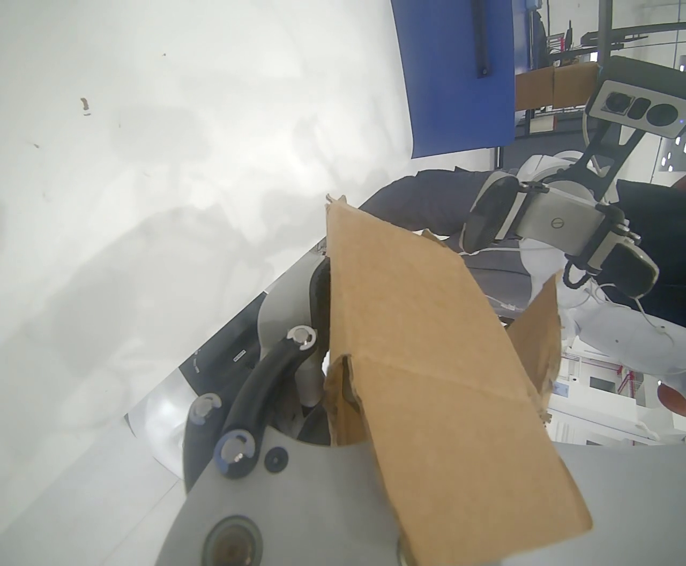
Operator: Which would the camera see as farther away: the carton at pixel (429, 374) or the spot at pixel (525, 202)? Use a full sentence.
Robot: Measured from the camera, the farther of the carton at pixel (429, 374) and the spot at pixel (525, 202) is the spot at pixel (525, 202).
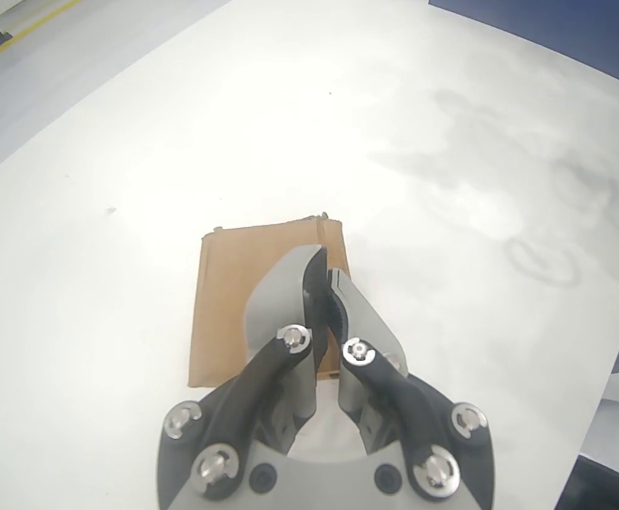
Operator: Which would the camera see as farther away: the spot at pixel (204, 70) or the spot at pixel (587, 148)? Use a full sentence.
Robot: Measured from the camera, the farther of the spot at pixel (204, 70) and the spot at pixel (587, 148) is the spot at pixel (204, 70).
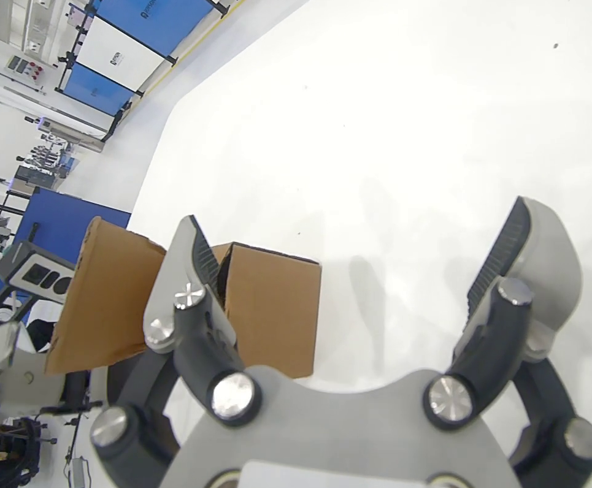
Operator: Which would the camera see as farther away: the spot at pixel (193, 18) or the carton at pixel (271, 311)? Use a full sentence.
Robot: Measured from the camera, the farther of the spot at pixel (193, 18) and the carton at pixel (271, 311) is the spot at pixel (193, 18).
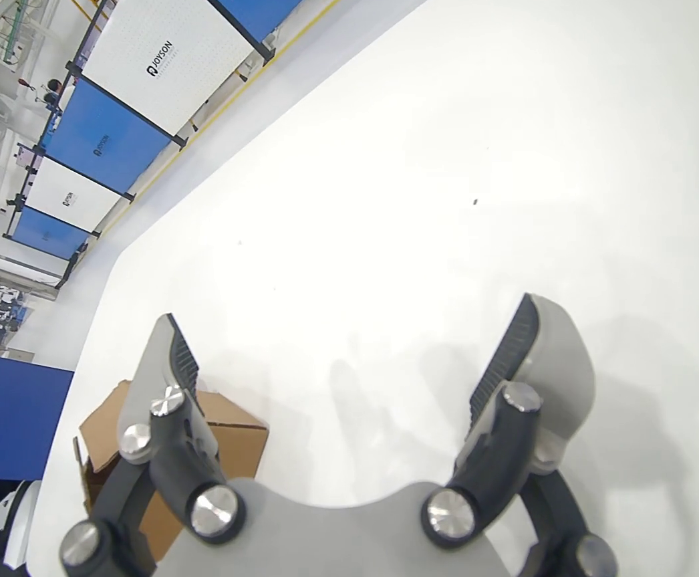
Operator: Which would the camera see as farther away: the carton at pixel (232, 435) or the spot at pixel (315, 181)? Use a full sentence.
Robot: Measured from the camera, the farther of the carton at pixel (232, 435) and the spot at pixel (315, 181) is the spot at pixel (315, 181).
